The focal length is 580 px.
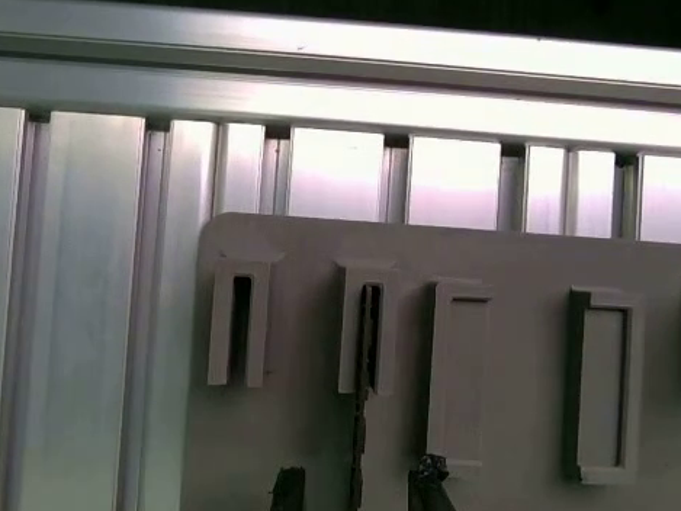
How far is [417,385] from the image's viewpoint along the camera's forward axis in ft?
0.605

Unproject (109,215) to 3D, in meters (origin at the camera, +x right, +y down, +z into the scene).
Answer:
(-0.075, -0.013, 0.184)

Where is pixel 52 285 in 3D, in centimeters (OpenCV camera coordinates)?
(-9.3, 1.0, 18.2)

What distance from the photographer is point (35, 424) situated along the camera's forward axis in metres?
0.182

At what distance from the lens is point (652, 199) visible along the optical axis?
7.83 inches

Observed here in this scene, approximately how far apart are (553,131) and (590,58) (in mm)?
28

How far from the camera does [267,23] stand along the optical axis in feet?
0.617

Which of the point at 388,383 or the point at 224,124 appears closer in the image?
the point at 388,383

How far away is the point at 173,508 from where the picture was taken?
18.4 cm

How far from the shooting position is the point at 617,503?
19.0 cm

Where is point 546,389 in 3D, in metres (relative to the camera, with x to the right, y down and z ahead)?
(0.066, 0.043, 0.188)

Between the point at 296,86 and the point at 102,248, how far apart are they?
0.083 meters

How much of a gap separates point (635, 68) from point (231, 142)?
0.458ft

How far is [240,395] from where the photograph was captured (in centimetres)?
18.2

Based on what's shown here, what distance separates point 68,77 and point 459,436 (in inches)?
6.65

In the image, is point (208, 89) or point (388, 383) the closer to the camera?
point (388, 383)

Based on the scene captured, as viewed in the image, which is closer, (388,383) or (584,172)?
(388,383)

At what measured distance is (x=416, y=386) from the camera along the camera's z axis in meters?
0.184

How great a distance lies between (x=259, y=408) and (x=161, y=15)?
0.132 meters

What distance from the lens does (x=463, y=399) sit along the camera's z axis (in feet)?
0.582

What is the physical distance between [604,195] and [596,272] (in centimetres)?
2.8
